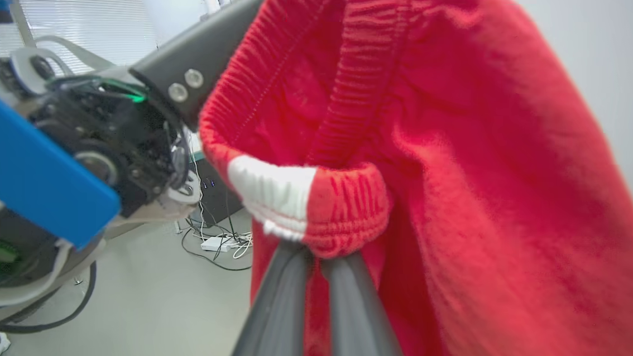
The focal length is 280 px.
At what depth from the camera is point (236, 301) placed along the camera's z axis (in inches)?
40.44

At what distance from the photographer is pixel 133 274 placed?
1467 millimetres

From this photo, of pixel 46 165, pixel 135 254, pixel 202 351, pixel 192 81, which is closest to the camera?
pixel 46 165

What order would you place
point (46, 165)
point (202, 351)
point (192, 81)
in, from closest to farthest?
1. point (46, 165)
2. point (192, 81)
3. point (202, 351)

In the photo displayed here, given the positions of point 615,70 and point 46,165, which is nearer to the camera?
point 46,165

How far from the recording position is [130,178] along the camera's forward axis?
8.2cm

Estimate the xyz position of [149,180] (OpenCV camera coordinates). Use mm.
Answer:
(-53, 1, 86)

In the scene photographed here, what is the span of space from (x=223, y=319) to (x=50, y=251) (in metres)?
1.015

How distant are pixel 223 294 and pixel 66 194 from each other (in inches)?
45.94

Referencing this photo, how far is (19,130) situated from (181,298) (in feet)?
4.253

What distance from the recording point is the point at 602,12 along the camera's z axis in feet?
1.340

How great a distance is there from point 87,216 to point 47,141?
2.1cm

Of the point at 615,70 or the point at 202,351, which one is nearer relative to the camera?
the point at 615,70

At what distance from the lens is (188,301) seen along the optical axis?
1.103 m

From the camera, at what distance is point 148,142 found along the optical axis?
0.085 m

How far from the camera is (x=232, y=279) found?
1.179 m

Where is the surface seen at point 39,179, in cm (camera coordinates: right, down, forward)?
(-7.2, 0.0, 6.8)

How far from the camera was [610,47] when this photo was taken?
416 mm

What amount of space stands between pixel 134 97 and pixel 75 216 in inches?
1.50

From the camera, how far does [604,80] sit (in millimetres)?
434

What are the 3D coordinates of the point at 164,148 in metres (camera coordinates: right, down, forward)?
(-0.049, -0.009, 0.089)

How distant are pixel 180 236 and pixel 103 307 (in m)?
0.667

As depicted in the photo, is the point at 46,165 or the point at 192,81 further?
the point at 192,81
